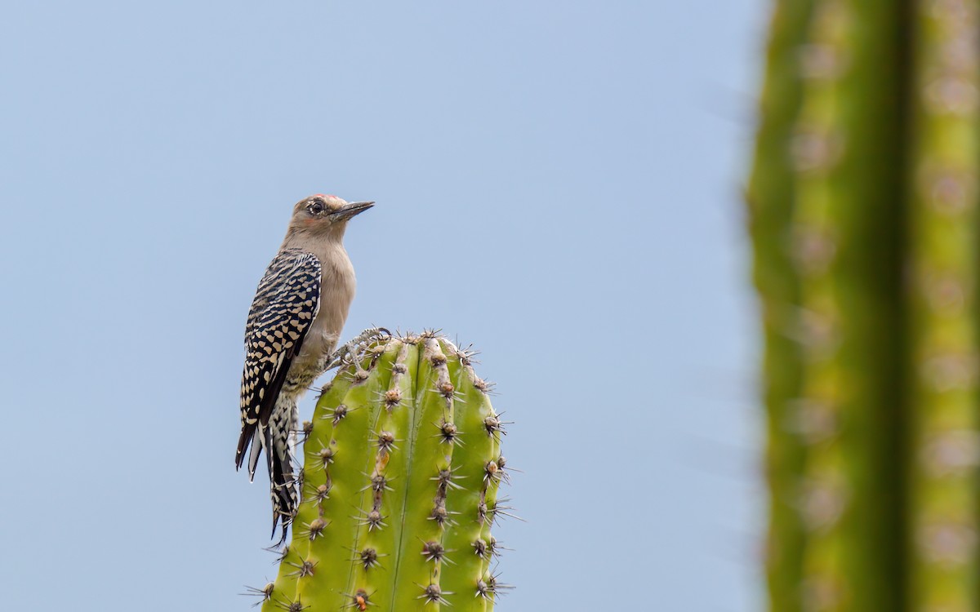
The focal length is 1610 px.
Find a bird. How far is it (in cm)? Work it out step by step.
Location: (294, 338)
Edges: (273, 534), (327, 197)
Size in the image = √((327 - 273)² + (534 - 197)²) = 341 px
Actual size ≈ 20.5 cm
Distance from the camera = focal length · actual size / size in the image = 1610 · 20.5 / 341 = 96.8 cm
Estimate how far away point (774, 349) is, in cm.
46.5
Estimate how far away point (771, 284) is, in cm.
46.9
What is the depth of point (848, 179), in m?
0.459
